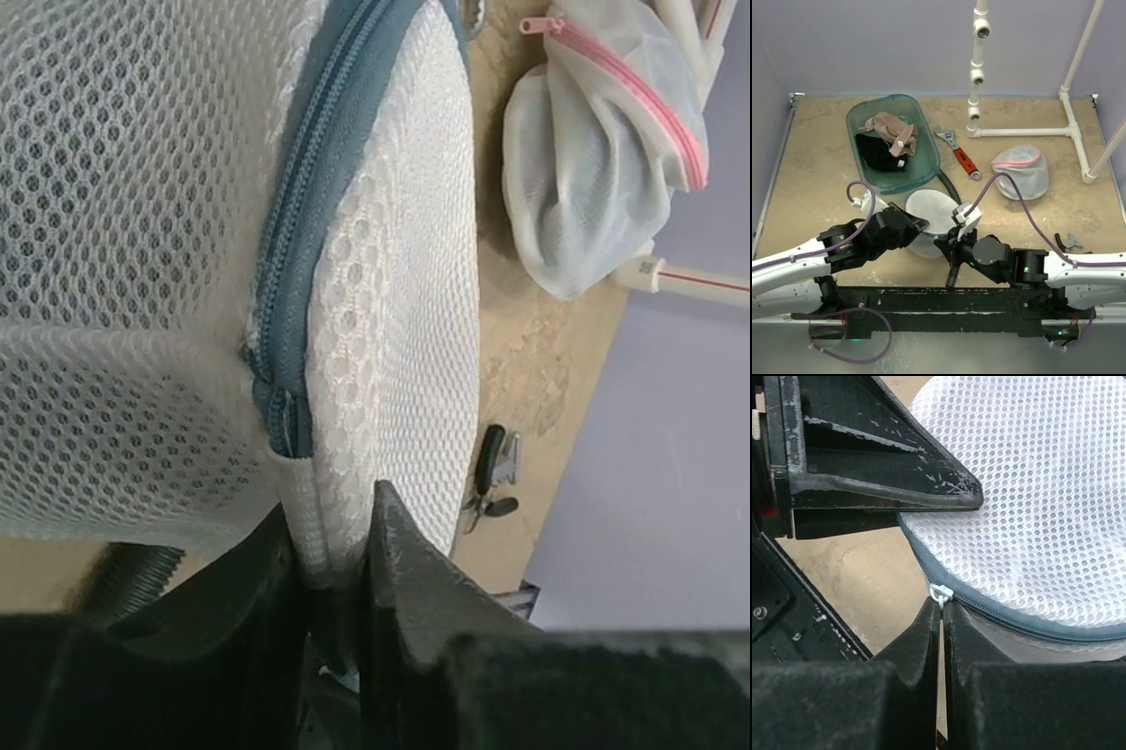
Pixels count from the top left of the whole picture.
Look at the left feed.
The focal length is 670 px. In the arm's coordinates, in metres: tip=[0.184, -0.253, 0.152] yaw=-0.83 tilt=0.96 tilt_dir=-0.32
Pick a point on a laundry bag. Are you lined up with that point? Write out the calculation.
Laundry bag: at (66, 283)
Spot straight below the gripper: (25, 344)
Offset right in the image ≈ -0.038 m, ignoring height (the point only appears right of the landing spot because of the viewpoint)
Offset up in the image ≈ 0.051 m
Image right, in the arm's axes = (cos(yaw), sin(yaw)) = (cos(-0.83), sin(-0.83)) = (0.675, -0.738)
Image up, in the arm's axes = (-sin(yaw), cos(yaw)) = (0.738, 0.675)
Move = offset right × image right + offset up × image up = -0.038 × (0.675, -0.738) + 0.051 × (0.738, 0.675) = (0.012, 0.062) m
Goal = tip + move = (0.184, -0.253) + (0.012, 0.062) = (0.196, -0.191) m
Distance to move = √(0.012² + 0.062²) = 0.063 m
Lined up (within 0.02 m)? 0.063 ≥ 0.02, so no
